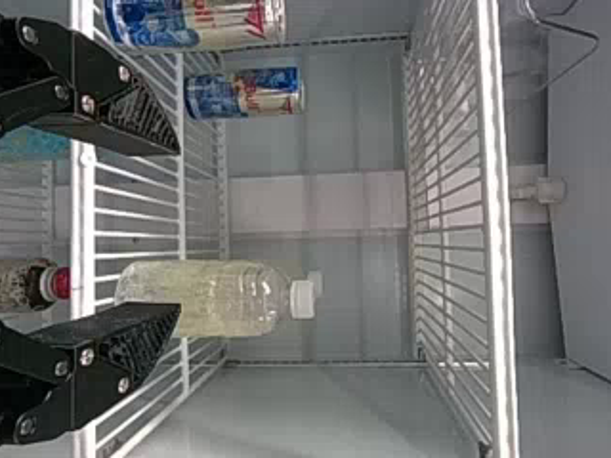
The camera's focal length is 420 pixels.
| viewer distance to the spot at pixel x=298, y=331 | 62.9 centimetres |
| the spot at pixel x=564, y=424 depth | 36.9 centimetres |
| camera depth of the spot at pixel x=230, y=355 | 62.2 centimetres |
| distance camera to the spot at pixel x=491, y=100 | 26.2 centimetres |
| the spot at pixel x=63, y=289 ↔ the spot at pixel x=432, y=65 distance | 50.3 centimetres |
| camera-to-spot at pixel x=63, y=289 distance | 50.0 centimetres |
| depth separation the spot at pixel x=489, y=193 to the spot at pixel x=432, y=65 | 20.1 centimetres |
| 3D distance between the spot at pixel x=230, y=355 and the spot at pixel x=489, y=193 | 47.8 centimetres |
